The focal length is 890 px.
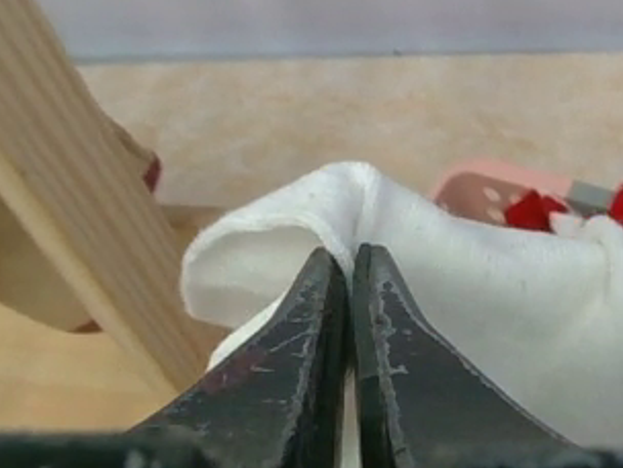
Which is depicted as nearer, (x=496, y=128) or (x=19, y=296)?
(x=19, y=296)

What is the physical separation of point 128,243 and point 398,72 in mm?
324

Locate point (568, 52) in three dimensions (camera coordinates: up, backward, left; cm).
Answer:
(12.3, -58.3, -17.5)

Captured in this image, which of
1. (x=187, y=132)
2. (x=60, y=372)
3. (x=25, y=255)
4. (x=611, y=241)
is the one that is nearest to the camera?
(x=611, y=241)

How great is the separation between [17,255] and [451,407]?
333mm

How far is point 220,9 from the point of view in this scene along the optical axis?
680 mm

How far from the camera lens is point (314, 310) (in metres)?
0.113

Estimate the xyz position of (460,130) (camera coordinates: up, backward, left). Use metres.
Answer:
(0.068, -0.569, -0.097)

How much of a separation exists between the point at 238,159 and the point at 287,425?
547 mm

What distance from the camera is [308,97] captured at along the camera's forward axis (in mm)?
635

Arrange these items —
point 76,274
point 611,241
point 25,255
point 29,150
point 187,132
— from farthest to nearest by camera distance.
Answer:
1. point 187,132
2. point 25,255
3. point 76,274
4. point 29,150
5. point 611,241

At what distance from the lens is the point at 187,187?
0.618 meters

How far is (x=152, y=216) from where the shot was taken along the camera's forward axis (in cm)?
36.5

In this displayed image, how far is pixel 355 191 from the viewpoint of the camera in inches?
6.11

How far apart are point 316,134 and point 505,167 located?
20.2cm

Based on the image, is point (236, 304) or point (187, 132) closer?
point (236, 304)

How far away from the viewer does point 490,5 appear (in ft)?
1.932

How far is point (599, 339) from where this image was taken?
168 mm

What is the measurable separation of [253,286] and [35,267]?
25.4 cm

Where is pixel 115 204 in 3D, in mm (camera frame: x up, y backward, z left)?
(12, -341, 73)

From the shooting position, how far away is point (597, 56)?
1.866ft
